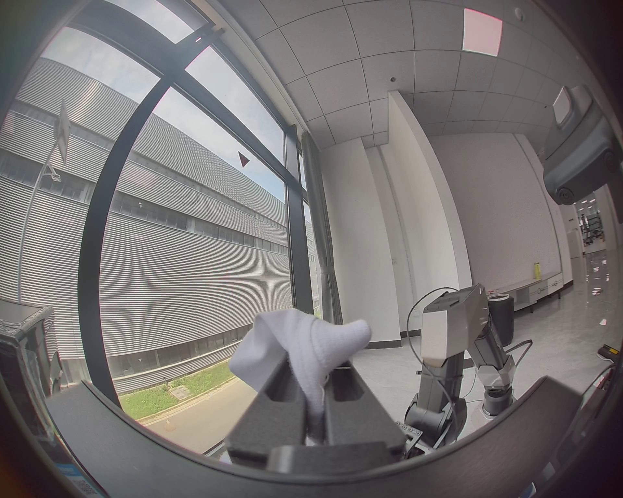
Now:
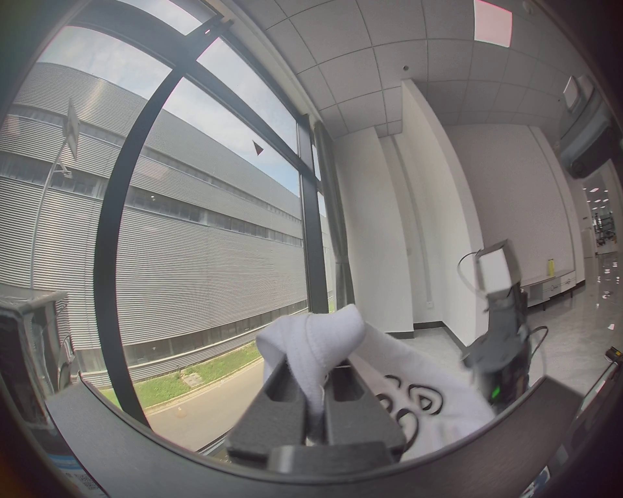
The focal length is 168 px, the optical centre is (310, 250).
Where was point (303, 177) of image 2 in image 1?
[289, 187]
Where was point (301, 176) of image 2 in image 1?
[287, 186]
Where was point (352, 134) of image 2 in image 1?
[340, 145]
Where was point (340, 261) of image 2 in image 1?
[326, 272]
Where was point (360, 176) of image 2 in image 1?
[347, 186]
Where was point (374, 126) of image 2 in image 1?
[361, 137]
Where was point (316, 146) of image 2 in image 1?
[303, 156]
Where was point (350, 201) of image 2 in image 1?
[337, 211]
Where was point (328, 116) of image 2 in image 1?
[316, 127]
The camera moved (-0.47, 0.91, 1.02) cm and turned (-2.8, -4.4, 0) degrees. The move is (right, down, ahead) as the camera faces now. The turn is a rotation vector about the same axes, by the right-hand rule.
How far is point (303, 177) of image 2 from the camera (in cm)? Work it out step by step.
Match in image 1: (289, 187)
Lens distortion: small
Without the rotation = (289, 187) rotated by (2.8, 4.4, 0) degrees = (302, 178)
Shift in x = 302 − 303 = -1 px, too small to triangulate
Estimated depth ≈ 160.0 cm
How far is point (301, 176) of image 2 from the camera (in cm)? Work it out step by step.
Match in image 1: (287, 186)
Lens distortion: small
Without the rotation = (287, 186) rotated by (2.8, 4.4, 0) degrees = (300, 177)
Shift in x = 300 − 301 = -1 px, too small to triangulate
Estimated depth ≈ 158.8 cm
